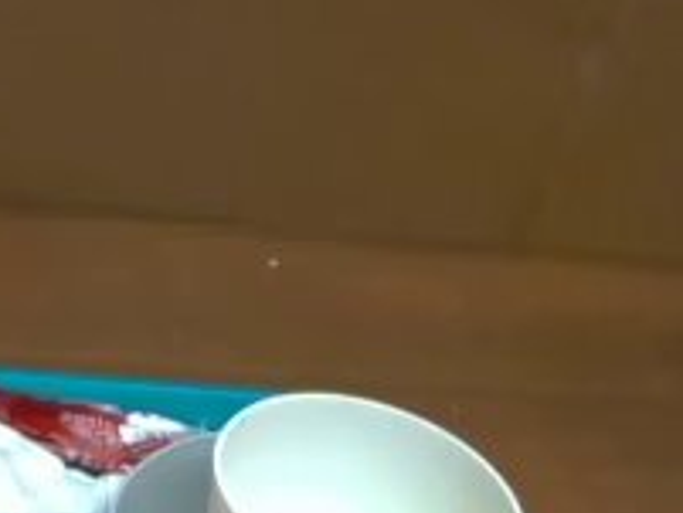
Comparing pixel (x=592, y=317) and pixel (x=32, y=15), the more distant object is pixel (x=592, y=317).
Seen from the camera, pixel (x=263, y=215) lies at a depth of 63 cm.
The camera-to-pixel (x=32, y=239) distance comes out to 57 cm.
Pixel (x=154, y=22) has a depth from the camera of 57 cm.
